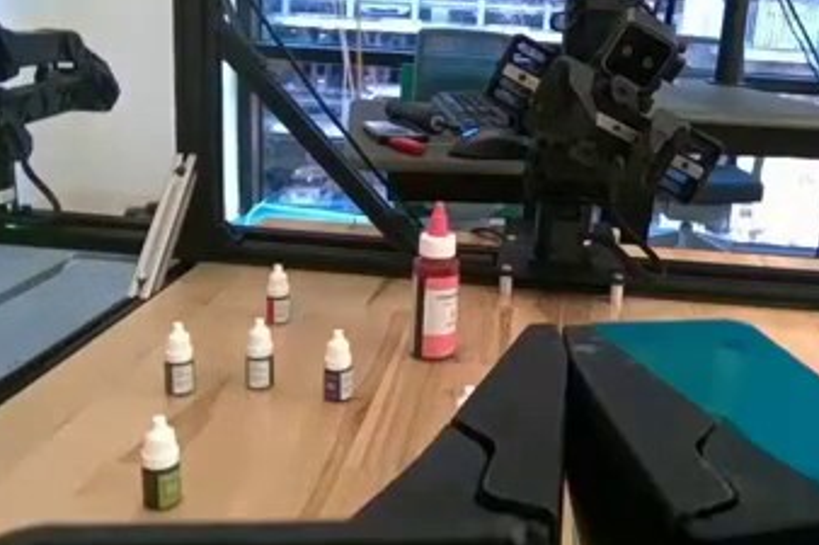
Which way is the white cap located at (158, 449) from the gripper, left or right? left
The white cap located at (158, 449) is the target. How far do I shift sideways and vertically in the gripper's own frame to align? left 181 millimetres; down 193 millimetres
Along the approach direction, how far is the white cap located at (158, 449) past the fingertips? 234 millimetres
